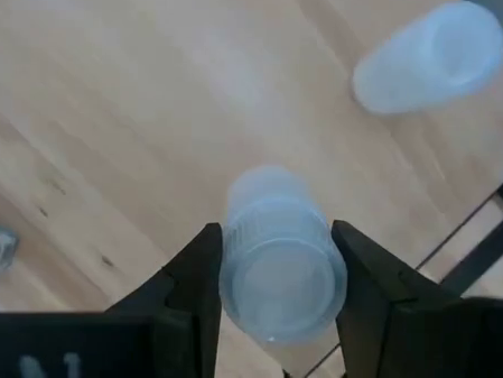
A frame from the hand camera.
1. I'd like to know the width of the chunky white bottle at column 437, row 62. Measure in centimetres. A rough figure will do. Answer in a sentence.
The real-world width of the chunky white bottle at column 437, row 62 is close to 3 centimetres.
